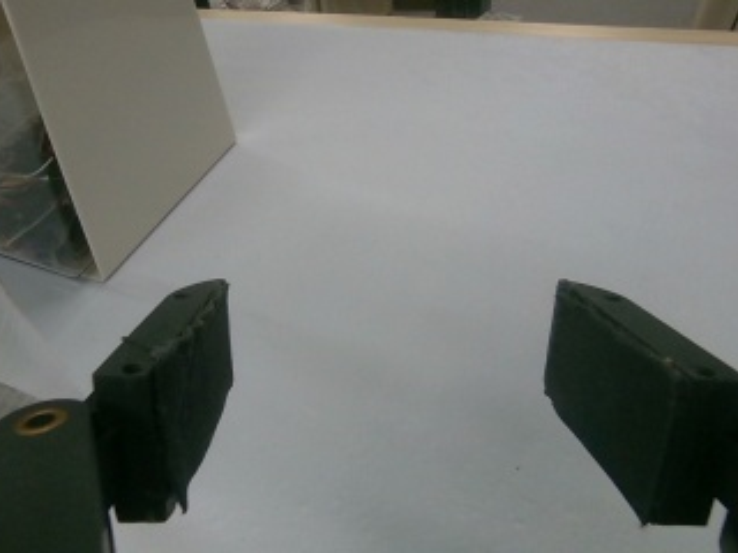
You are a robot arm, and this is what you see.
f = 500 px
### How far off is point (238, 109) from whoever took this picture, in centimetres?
Around 33.5 centimetres

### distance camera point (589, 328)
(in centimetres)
Around 8.8 centimetres

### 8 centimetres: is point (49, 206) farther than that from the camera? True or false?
True

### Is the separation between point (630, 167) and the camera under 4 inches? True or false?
False

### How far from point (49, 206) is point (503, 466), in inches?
Around 8.2 inches

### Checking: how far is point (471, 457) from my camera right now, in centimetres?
Around 16.7 centimetres

